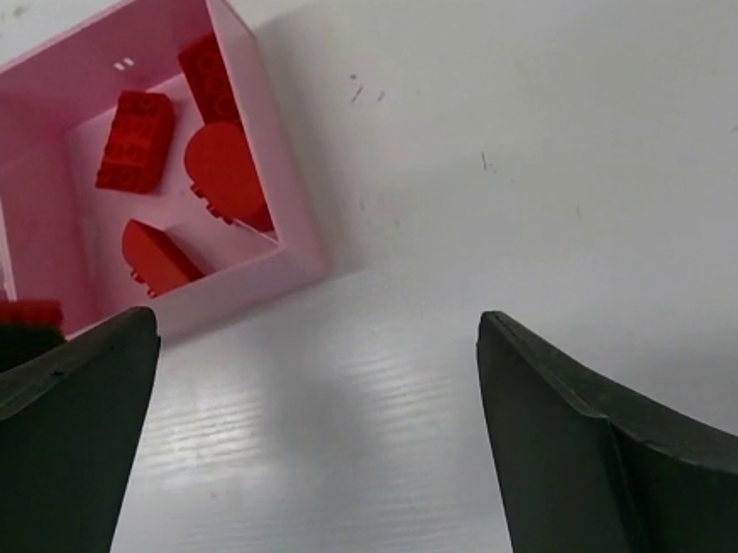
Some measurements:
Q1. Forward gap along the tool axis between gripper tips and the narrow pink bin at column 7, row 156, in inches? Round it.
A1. 8

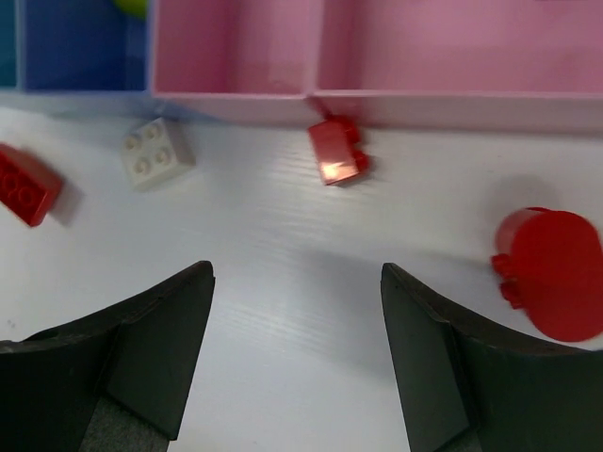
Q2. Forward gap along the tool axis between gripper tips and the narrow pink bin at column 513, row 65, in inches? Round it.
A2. 4

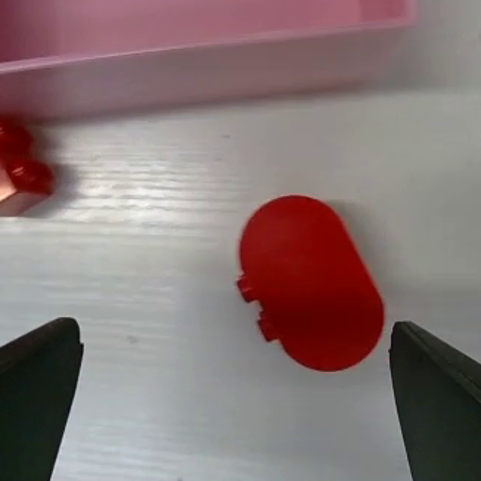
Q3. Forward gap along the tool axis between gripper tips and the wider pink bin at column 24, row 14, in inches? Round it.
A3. 5

